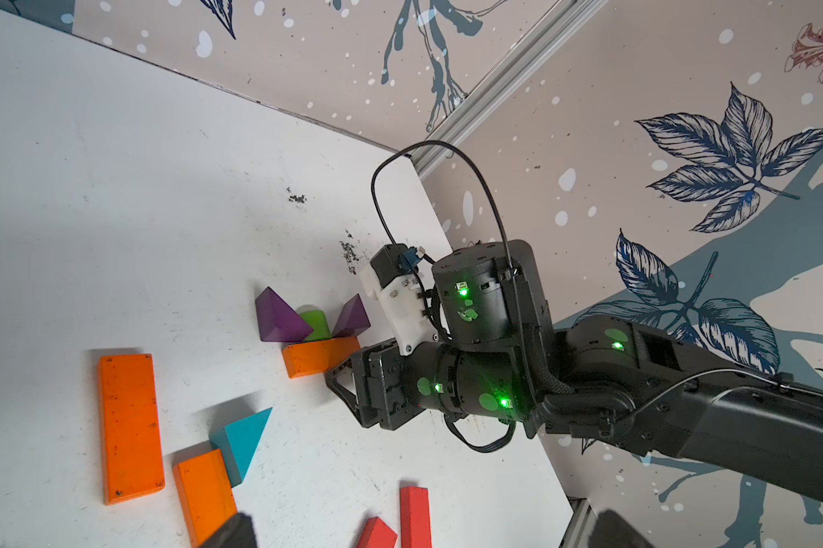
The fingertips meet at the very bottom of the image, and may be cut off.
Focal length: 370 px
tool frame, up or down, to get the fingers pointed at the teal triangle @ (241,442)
down

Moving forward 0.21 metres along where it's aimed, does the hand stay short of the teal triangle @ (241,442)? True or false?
False

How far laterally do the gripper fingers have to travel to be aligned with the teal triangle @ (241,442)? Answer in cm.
left: 13.4

